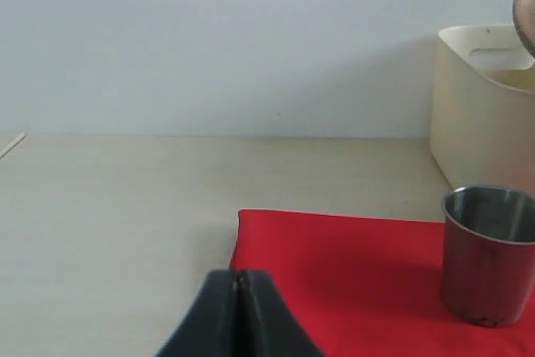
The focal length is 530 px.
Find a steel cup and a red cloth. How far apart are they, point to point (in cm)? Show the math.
Steel cup: at (497, 255), depth ≈ 33.6 cm
Red cloth: at (379, 309), depth ≈ 38.0 cm
Difference in the image plane ≈ 7.7 cm
Depth difference = 38.0 − 33.6 = 4.4 cm
Total distance = √(difference in the image plane² + depth difference²) = √(7.7² + 4.4²) = 8.9 cm
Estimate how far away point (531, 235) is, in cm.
36.4
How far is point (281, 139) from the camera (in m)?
0.67
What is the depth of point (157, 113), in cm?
67.1
